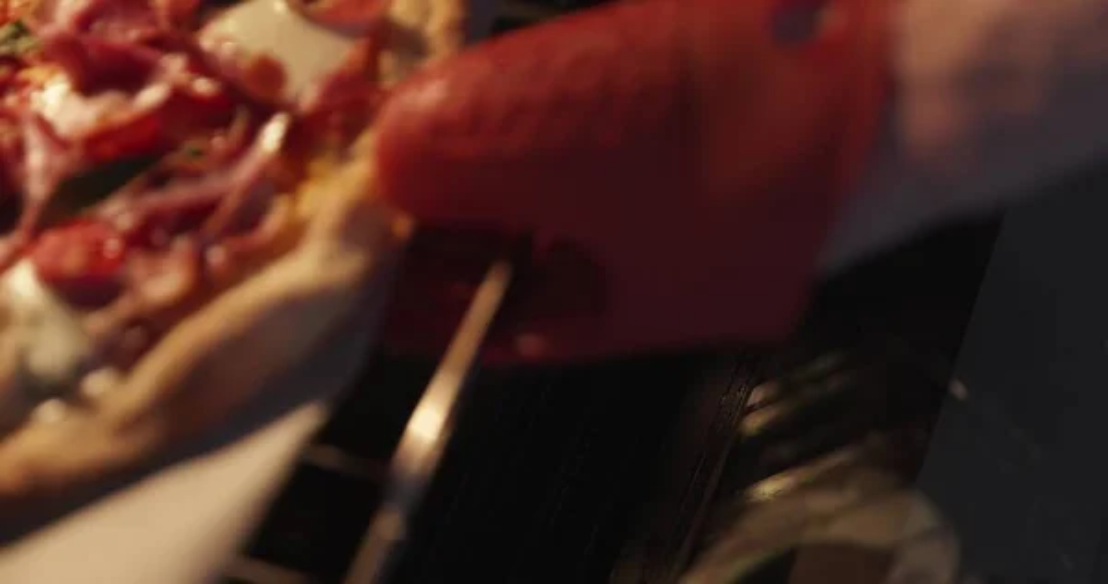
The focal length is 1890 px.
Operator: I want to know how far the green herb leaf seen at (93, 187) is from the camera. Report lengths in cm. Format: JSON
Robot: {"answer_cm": 65.1}
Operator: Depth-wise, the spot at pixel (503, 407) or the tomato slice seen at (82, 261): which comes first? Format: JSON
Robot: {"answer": "tomato slice seen at (82, 261)"}
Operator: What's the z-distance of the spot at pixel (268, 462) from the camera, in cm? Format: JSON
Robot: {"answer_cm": 59.8}
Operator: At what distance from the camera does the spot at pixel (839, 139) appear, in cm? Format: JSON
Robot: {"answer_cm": 61.8}
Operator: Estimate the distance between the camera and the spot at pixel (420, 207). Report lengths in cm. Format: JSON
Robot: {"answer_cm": 62.5}
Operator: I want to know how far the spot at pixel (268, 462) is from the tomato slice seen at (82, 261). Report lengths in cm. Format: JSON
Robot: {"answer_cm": 9.7}
